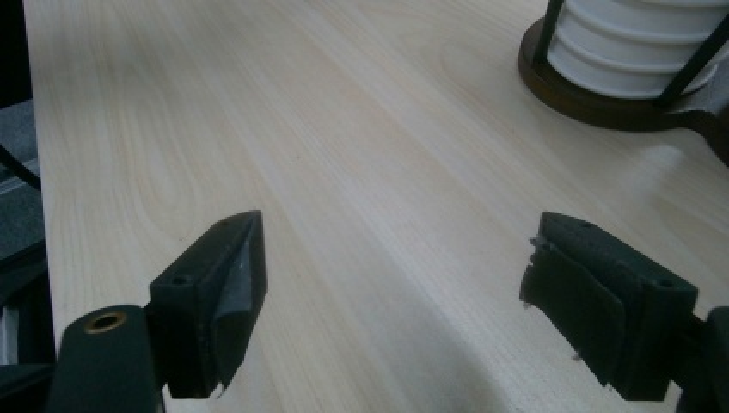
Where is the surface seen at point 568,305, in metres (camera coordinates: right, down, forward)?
(0.045, 0.022, 0.082)

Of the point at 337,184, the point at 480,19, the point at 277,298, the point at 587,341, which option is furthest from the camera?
the point at 480,19

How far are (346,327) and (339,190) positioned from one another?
0.228ft

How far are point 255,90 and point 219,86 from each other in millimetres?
27

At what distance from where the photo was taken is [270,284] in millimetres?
162

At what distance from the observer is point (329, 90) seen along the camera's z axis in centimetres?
23.5

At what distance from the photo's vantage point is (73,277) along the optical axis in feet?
0.567

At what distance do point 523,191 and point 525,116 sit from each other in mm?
54

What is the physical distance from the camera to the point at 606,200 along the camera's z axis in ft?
0.561

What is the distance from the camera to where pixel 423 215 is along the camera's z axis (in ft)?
0.575

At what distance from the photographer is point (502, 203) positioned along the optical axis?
175mm

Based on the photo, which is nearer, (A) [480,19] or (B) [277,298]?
(B) [277,298]

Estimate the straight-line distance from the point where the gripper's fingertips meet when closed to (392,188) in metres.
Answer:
0.076

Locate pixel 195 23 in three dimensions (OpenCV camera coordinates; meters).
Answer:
(-0.136, -0.148, 0.300)

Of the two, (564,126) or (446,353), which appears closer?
(446,353)

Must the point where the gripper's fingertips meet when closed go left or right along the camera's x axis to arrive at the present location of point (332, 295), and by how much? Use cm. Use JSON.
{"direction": "left", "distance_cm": 2.2}

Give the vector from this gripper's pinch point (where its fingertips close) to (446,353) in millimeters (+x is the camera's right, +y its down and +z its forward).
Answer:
(22, 48, 27)

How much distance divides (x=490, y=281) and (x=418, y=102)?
11.6 cm

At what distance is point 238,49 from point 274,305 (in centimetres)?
20.1

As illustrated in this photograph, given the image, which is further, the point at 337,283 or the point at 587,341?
the point at 337,283

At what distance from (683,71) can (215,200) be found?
230mm

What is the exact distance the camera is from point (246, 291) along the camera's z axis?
8.2 cm

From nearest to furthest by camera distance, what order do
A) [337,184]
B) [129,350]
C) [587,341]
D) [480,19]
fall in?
[129,350] → [587,341] → [337,184] → [480,19]

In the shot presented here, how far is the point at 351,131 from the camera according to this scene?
0.697 feet

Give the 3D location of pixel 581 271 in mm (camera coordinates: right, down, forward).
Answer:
(45, 13, 77)

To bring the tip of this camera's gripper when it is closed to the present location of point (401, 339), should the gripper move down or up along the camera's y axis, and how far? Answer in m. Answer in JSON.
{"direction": "down", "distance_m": 0.045}

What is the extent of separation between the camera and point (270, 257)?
170 mm
